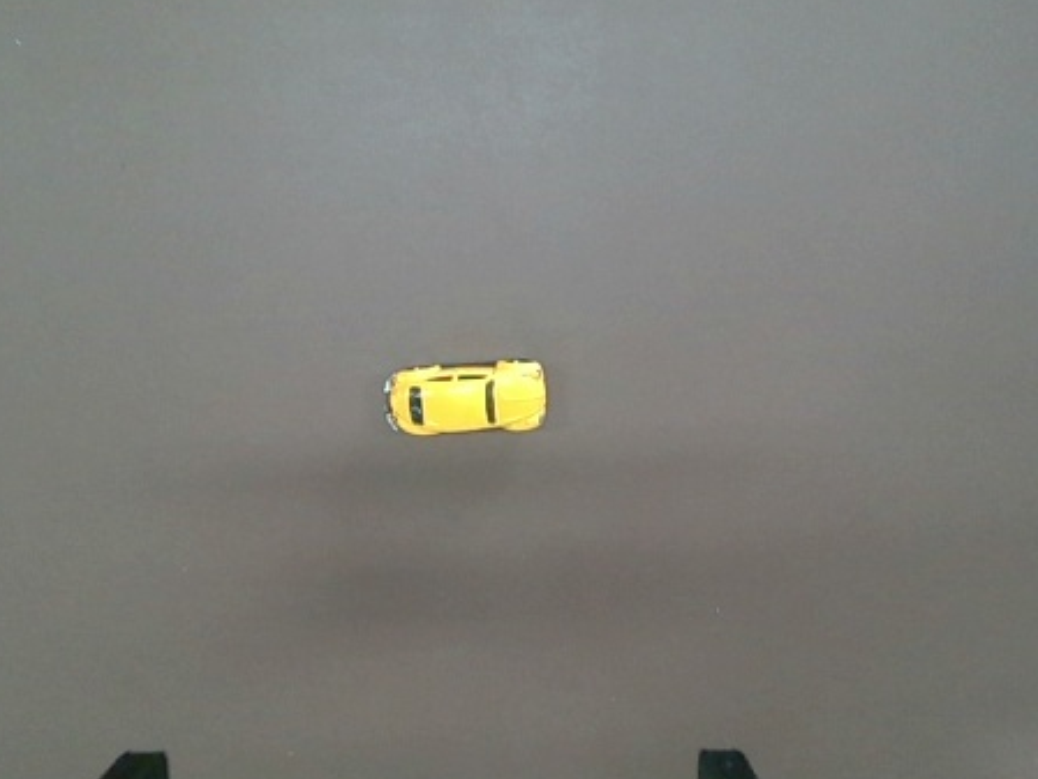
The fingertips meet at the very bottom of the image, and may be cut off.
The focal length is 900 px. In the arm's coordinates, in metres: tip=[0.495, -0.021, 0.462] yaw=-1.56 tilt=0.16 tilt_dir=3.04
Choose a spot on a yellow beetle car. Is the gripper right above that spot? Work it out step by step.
Yellow beetle car: at (442, 398)
Spot straight below the gripper: (489, 349)
Offset right in the image ≈ -0.030 m
Offset up in the image ≈ -0.028 m
Image right, in the arm's axes = (cos(yaw), sin(yaw)) = (cos(-1.56), sin(-1.56)) = (0.011, -1.000)
Image up, in the arm's axes = (-sin(yaw), cos(yaw)) = (1.000, 0.011)
Move = offset right · image right + offset up · image up = -0.030 · (0.011, -1.000) + (-0.028) · (1.000, 0.011) = (-0.028, 0.030) m
New position = tip + move = (0.495, -0.021) + (-0.028, 0.030) = (0.467, 0.009) m
Length of the move = √((-0.028)² + 0.030²) = 0.041 m
Lined up (within 0.02 m)? 0.041 ≥ 0.02, so no
